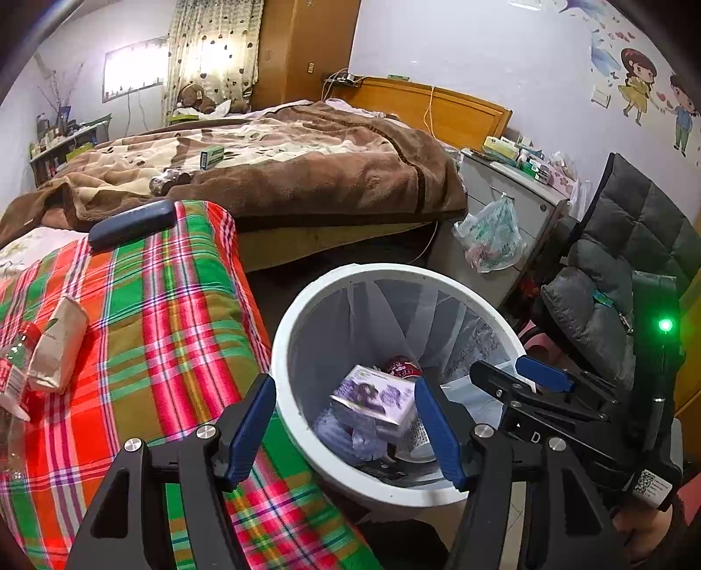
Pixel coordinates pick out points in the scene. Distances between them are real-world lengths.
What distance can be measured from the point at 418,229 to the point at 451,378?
29.79 inches

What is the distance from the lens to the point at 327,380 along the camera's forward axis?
0.279 meters

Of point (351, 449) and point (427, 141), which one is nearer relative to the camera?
point (351, 449)

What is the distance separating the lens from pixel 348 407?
8.76 inches

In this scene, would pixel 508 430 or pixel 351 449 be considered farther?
pixel 351 449

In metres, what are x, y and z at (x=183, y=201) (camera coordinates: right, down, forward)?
(-0.264, -0.170, 0.352)

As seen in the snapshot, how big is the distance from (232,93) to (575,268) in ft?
9.062

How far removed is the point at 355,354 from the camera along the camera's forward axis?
1.059ft

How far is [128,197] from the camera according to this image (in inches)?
18.59

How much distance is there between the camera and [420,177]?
80.3 cm

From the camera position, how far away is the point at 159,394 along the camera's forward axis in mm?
155

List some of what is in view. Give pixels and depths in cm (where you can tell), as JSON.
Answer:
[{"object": "plaid blanket", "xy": [175, 307], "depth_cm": 20.9}, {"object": "clear plastic bottle", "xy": [13, 373]}, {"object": "dark flat case", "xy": [132, 224], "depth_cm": 26.8}, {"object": "purple box", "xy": [377, 395], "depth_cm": 23.0}, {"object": "white bin", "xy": [307, 303], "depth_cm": 23.9}, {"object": "brown paper pack", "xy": [57, 347]}]

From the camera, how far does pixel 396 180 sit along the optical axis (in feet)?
2.485

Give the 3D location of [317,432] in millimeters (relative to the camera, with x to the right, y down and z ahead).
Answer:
(-28, 118, 238)

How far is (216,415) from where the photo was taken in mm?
157

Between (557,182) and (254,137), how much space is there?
130.0 centimetres

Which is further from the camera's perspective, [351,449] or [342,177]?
[342,177]

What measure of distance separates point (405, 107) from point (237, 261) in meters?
1.437
